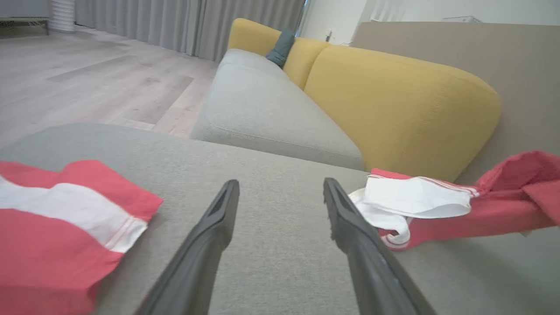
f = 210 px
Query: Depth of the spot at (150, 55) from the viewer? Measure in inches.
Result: 96.7 inches
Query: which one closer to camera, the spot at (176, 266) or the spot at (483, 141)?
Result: the spot at (176, 266)
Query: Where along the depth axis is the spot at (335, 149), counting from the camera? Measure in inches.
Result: 27.0 inches
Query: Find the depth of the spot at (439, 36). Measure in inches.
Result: 37.3 inches
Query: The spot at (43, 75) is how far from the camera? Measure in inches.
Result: 48.3 inches
